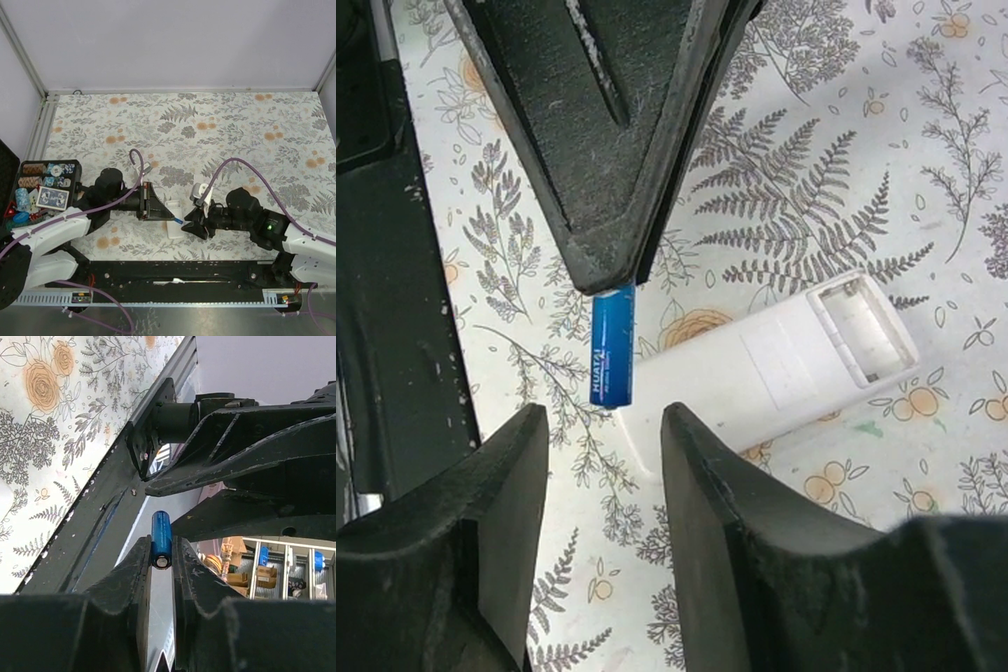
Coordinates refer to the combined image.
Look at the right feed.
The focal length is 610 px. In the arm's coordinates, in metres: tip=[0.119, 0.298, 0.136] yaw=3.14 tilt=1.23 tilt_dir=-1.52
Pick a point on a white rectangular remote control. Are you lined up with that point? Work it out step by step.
White rectangular remote control: at (768, 367)
Going straight down, the gripper lands at: (603, 417)
Offset right in the picture ≈ 0.054 m
Offset up in the picture ≈ 0.045 m
Picture right, in the arm's axes = (cos(yaw), sin(yaw)) = (cos(3.14), sin(3.14)) = (-1.000, 0.002)
Picture up, in the arm's axes = (-sin(yaw), cos(yaw)) = (-0.002, -1.000)
Move = offset right · picture right + offset up · picture up = 0.054 · (-1.000, 0.002) + 0.045 · (-0.002, -1.000) = (-0.054, -0.045) m
New position = tip + move = (0.119, 0.298) + (-0.054, -0.045) = (0.065, 0.253) m
Length of the move = √((-0.054)² + (-0.045)²) = 0.070 m
Lined up (within 0.02 m)? 0.070 ≥ 0.02, so no
